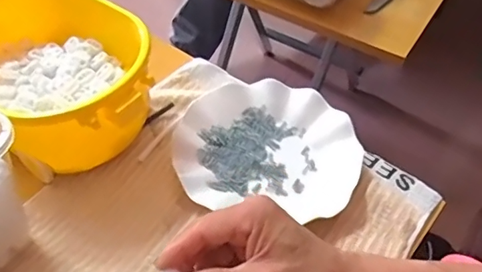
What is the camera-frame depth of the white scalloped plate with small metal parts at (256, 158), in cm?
50.9
